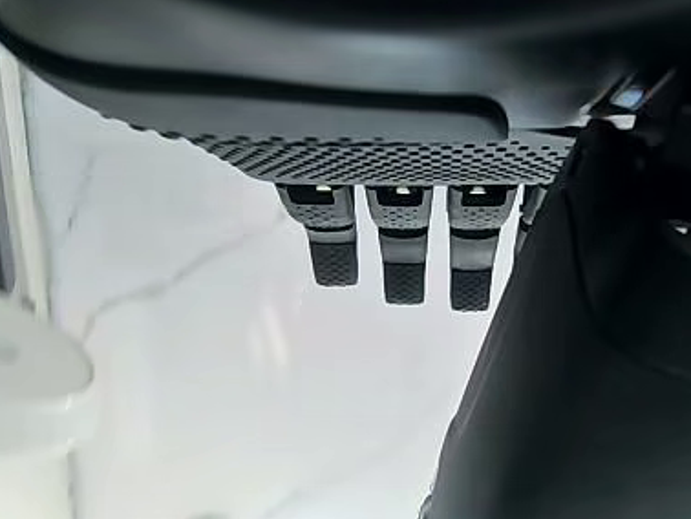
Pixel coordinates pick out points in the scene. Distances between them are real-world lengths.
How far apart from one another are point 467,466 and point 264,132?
47mm

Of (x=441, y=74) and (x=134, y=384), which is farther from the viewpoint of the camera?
(x=134, y=384)

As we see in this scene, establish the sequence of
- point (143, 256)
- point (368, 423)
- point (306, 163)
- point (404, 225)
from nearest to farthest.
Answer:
1. point (306, 163)
2. point (404, 225)
3. point (143, 256)
4. point (368, 423)

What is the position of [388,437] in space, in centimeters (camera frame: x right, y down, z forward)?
(7.3, 30.4, 93.3)

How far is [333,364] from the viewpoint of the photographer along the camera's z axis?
2.797 ft

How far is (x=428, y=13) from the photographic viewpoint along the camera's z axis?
0.048 metres

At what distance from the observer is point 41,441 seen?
0.394 meters

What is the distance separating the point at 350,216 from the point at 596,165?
11.0 centimetres

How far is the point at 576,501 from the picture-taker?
0.172ft

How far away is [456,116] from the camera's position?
61 millimetres

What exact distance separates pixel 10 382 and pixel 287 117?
1.333 feet

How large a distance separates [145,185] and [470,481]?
0.682 meters

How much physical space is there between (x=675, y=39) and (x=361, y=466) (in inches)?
38.58

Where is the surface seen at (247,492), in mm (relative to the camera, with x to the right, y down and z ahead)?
(-154, 377, 920)

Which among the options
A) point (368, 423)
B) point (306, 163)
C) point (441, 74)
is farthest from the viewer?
point (368, 423)

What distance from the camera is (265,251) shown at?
75.8 cm

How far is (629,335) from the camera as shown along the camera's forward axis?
0.046 metres

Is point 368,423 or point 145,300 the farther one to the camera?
point 368,423

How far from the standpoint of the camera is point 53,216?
0.683 meters

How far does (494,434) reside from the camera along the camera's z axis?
0.058 metres

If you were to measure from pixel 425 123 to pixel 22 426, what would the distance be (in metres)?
0.403

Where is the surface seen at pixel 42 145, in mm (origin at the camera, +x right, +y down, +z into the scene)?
(-309, -117, 651)

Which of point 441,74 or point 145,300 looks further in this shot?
point 145,300
